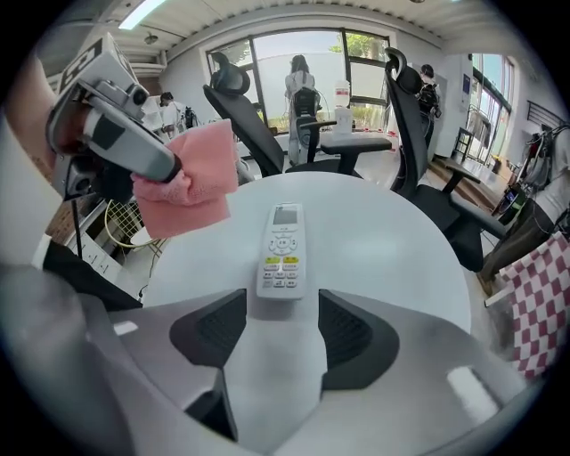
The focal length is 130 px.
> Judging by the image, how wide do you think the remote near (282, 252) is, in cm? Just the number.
5.1
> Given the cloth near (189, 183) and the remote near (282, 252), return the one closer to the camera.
cloth
